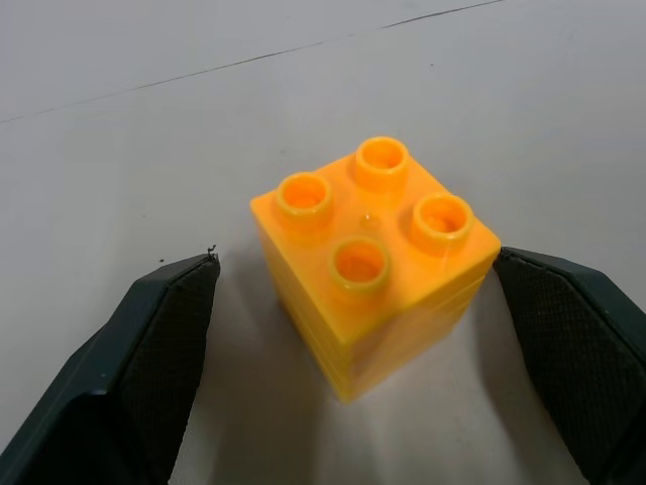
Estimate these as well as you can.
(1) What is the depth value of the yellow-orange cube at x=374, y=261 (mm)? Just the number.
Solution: 68
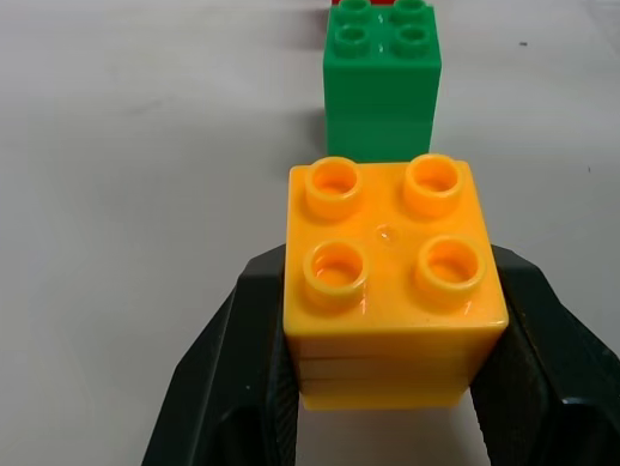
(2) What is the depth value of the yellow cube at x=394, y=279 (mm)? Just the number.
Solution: 70
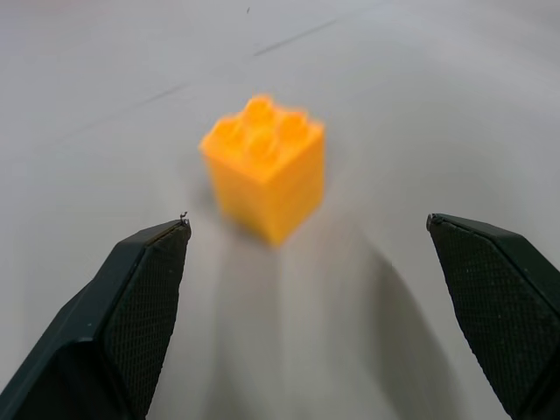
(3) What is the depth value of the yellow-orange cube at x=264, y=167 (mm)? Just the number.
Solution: 109
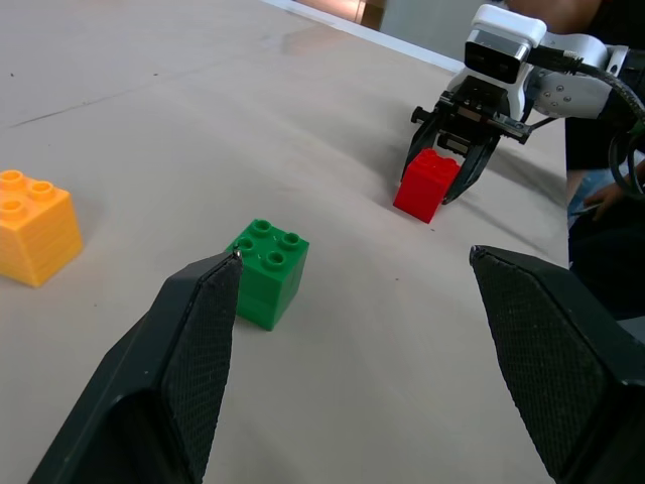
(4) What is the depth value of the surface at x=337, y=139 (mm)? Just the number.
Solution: 360
